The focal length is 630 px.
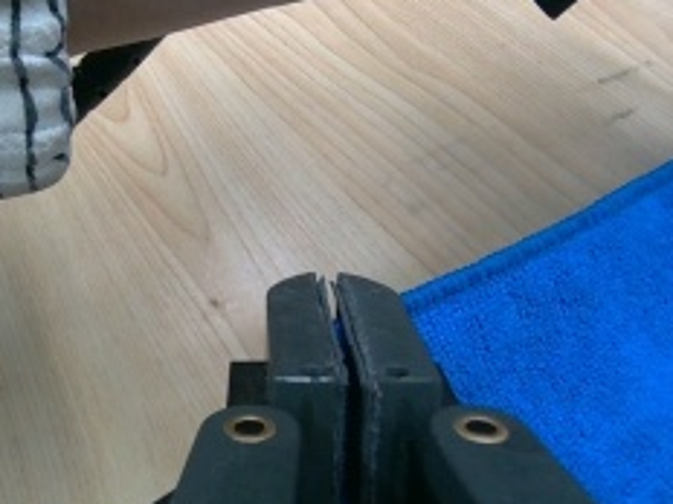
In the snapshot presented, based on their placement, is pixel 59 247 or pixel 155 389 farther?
pixel 59 247

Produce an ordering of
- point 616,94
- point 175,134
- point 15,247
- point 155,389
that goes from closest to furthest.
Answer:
point 155,389 → point 15,247 → point 175,134 → point 616,94

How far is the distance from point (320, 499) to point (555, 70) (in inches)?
10.16

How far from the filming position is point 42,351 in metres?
0.190

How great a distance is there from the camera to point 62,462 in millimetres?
167

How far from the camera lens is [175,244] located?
22.0cm

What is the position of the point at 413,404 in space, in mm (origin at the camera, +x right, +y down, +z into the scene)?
(9, 18, 75)

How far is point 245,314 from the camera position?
20.2 centimetres

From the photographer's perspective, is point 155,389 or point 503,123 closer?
point 155,389

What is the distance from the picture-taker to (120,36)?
0.427 feet

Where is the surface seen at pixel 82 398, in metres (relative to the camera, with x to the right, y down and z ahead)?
(-0.076, 0.044, 0.180)

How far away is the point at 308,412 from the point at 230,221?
0.160 metres

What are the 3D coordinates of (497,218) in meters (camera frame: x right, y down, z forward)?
(0.056, -0.011, 0.232)

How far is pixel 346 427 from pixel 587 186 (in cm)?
19.0

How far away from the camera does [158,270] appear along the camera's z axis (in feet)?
0.697

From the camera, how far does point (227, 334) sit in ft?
0.645

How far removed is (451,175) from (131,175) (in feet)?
0.404

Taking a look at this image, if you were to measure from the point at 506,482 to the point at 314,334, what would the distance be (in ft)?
0.107

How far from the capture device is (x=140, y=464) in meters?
0.168

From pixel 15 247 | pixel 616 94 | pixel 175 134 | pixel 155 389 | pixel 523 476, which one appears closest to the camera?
pixel 523 476

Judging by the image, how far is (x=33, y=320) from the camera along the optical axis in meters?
0.198

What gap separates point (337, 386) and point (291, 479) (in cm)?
1.7

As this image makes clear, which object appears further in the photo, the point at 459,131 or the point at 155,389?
the point at 459,131
